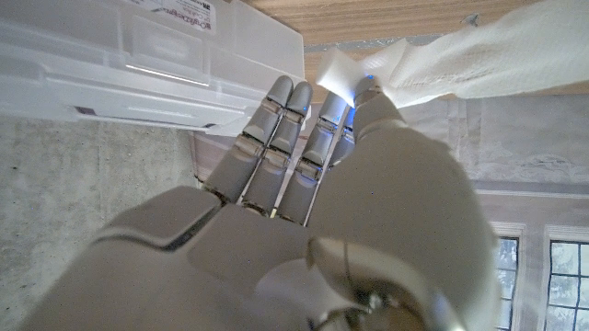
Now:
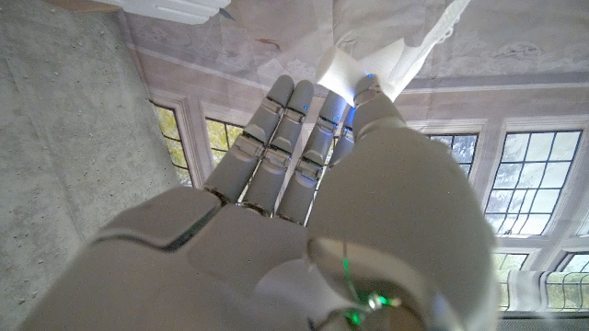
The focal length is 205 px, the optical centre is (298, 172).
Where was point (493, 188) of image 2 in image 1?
[549, 303]
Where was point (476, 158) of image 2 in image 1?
[520, 264]
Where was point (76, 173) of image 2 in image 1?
hidden
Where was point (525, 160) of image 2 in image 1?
[581, 274]
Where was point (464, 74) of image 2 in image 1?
[493, 178]
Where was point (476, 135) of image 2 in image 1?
[516, 240]
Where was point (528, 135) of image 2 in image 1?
[577, 246]
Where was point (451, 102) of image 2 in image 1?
[483, 204]
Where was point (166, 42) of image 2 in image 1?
hidden
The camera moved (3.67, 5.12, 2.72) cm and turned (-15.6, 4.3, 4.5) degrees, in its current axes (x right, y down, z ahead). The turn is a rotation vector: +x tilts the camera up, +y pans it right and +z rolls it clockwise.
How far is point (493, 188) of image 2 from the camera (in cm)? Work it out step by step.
In image 1: (549, 303)
Lens distortion: small, but non-square pixels can throw off triangulation
Depth by eye ≈ 52.1 cm
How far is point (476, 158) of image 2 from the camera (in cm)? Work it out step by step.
In image 1: (520, 264)
Lens distortion: small, but non-square pixels can throw off triangulation
Depth by eye ≈ 50.0 cm
